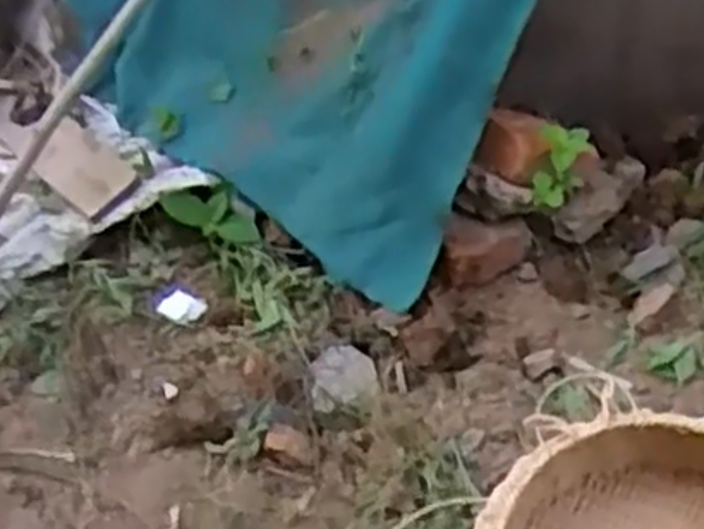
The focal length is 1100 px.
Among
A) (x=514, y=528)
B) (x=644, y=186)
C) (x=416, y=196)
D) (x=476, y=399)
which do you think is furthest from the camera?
(x=644, y=186)

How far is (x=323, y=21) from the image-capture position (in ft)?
4.332

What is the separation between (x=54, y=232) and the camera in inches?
53.24

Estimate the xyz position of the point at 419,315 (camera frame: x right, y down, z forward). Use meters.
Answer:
(0.076, 0.057, 1.235)

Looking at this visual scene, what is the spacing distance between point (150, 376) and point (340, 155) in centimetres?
33.8

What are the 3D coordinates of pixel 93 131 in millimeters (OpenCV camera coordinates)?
(-338, -175, 1465)

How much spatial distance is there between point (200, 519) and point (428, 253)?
415mm

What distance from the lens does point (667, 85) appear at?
4.610ft

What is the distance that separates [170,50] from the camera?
1420mm

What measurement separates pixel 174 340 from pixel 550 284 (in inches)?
17.84

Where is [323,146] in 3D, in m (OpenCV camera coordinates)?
(-0.033, -0.141, 1.322)

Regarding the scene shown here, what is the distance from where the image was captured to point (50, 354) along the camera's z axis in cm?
128.3

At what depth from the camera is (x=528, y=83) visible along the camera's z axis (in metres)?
1.313

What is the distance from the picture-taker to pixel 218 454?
113.1 centimetres

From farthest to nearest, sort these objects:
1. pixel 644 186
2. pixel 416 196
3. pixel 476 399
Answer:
pixel 644 186 → pixel 416 196 → pixel 476 399

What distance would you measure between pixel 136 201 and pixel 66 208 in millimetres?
95

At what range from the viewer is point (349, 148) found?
1310 millimetres

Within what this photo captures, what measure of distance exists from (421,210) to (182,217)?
30.0cm

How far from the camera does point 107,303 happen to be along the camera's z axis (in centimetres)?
130.6

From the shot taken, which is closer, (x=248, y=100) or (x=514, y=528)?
(x=514, y=528)

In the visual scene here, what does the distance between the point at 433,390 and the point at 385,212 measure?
0.231 metres

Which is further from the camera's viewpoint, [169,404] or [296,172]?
[296,172]

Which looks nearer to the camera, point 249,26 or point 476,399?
point 476,399
